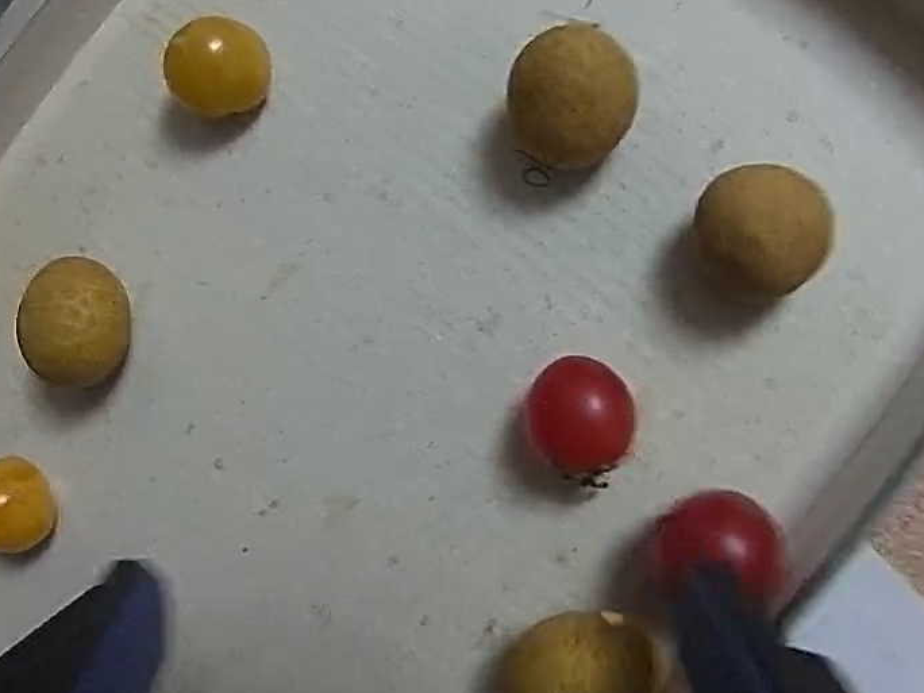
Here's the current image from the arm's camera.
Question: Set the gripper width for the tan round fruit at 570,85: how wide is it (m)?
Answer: 0.024 m

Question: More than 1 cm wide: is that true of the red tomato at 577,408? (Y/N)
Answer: Y

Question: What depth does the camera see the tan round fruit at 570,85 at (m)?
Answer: 0.138 m, roughly.

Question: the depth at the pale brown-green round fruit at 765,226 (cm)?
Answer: I'd estimate 12.9 cm.

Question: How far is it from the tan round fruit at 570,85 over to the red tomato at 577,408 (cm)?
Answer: It comes to 5.6 cm.

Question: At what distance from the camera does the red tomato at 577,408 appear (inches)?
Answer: I'd estimate 5.5 in.

